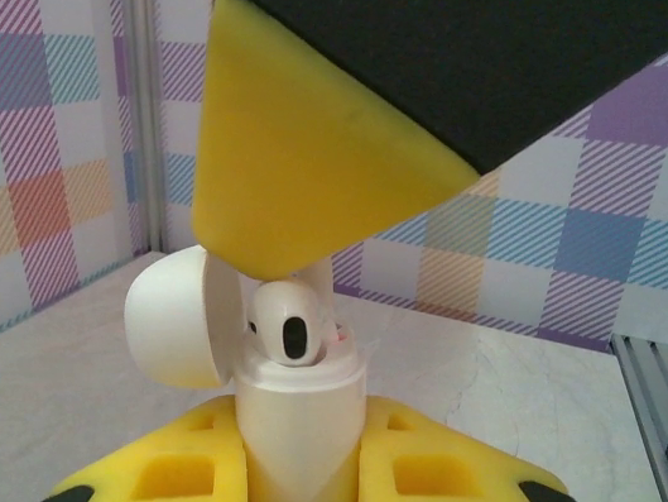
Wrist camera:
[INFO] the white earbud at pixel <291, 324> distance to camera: 7 cm
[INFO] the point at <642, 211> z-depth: 63 cm
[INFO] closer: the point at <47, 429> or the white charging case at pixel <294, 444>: the white charging case at pixel <294, 444>
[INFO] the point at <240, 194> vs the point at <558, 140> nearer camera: the point at <240, 194>
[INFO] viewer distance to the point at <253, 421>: 7 cm
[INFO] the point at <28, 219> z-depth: 63 cm
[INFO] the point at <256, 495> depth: 7 cm
